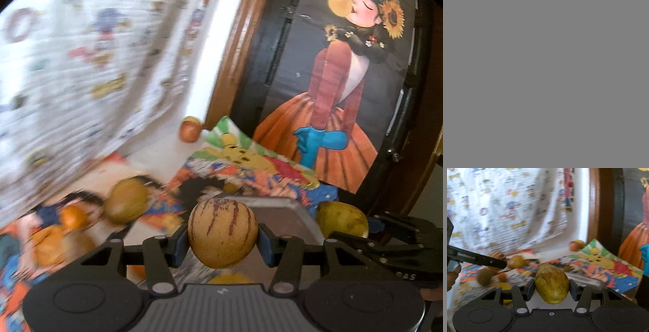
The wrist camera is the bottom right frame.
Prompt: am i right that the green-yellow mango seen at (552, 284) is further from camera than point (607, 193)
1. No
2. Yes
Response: 1.

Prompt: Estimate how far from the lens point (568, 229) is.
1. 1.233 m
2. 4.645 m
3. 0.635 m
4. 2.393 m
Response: 3.

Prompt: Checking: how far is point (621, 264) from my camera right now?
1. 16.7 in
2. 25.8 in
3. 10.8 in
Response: 1.

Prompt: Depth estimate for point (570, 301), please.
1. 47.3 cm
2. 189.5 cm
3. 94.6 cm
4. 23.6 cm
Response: 4.

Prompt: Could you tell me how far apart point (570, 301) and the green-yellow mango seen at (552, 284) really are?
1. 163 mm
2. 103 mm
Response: 1.

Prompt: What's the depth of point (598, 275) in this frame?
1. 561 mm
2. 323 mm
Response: 2.

